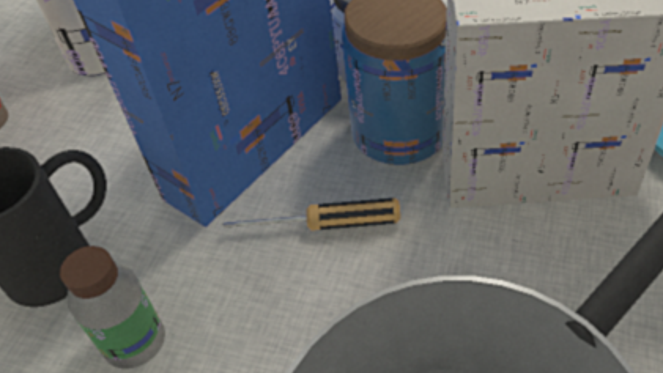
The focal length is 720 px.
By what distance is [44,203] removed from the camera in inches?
20.23

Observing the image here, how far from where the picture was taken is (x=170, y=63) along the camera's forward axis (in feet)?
1.577

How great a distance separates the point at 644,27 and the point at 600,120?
0.086 meters

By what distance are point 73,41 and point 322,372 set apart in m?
0.422

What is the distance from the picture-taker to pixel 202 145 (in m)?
0.545

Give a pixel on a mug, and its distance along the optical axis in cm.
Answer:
(24, 230), 50.7 cm

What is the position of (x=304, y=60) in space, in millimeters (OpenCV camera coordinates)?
(-21, -103, 597)

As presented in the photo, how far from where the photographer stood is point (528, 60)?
45.9cm

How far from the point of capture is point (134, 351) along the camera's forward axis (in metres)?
0.514

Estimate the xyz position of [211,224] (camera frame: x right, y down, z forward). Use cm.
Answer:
(-9.4, 3.0, 59.9)

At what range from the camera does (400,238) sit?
0.572 metres

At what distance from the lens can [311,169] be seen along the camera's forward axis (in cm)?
62.6

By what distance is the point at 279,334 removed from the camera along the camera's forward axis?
0.532m
